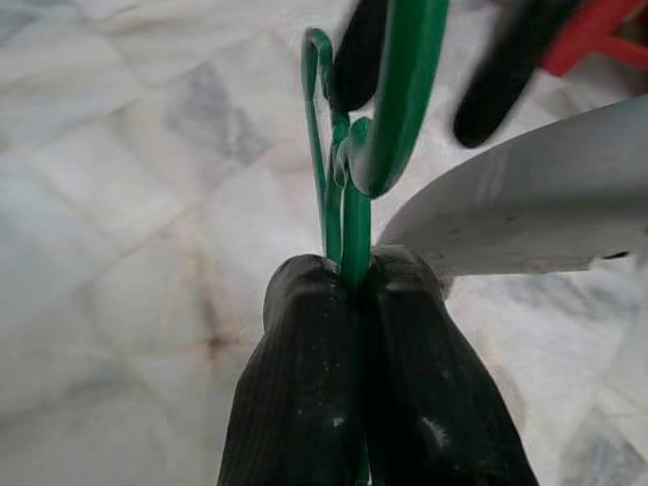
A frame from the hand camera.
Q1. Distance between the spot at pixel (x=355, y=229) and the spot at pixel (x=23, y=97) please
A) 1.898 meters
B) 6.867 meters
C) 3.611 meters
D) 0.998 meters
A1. D) 0.998 meters

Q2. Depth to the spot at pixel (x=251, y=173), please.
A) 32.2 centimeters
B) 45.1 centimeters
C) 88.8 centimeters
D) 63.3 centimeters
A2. C) 88.8 centimeters

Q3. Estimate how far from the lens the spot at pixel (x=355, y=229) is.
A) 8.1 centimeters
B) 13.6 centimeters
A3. A) 8.1 centimeters

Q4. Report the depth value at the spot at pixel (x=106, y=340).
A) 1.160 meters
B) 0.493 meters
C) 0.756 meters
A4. C) 0.756 meters

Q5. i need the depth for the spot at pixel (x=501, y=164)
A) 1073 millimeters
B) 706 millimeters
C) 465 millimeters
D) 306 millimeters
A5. D) 306 millimeters

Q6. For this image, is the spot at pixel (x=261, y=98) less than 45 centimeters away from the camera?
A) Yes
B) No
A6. B) No

